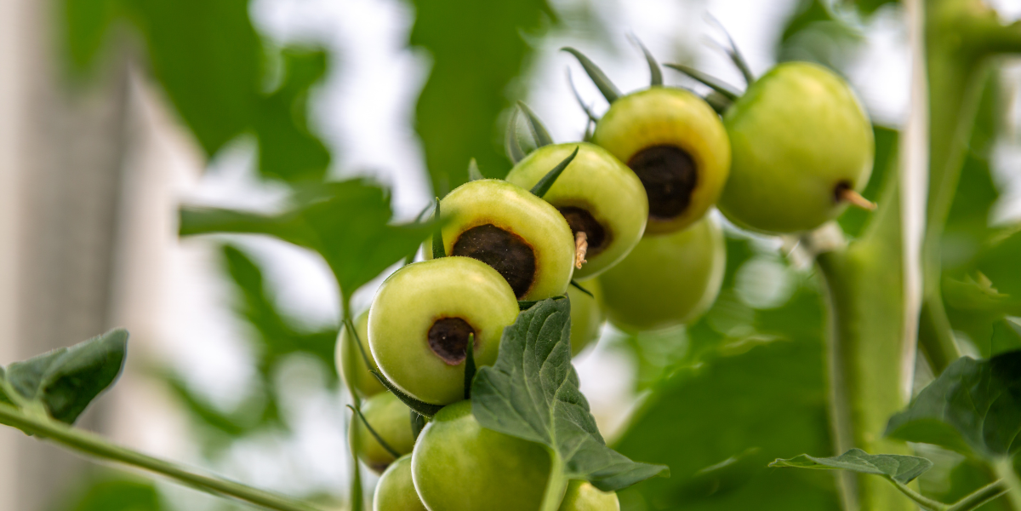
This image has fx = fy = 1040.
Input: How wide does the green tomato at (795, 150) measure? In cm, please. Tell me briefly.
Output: Best guess: 4.7 cm.
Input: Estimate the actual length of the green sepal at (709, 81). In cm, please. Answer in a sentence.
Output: I'd say 2.5 cm.
